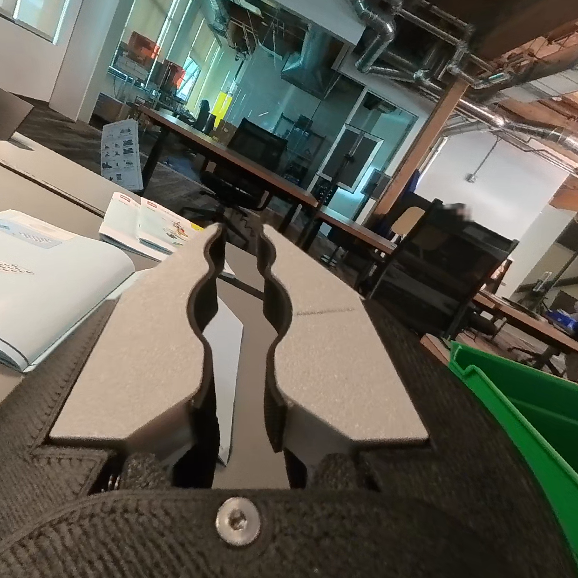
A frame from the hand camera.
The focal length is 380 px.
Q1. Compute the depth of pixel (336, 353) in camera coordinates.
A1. 3.3 inches

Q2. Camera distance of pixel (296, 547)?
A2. 2.0 inches

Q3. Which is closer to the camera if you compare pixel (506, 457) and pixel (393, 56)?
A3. pixel (506, 457)

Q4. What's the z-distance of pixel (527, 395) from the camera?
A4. 11.7 inches

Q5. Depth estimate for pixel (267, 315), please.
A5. 4.4 inches

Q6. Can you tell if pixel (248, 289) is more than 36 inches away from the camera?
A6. nope

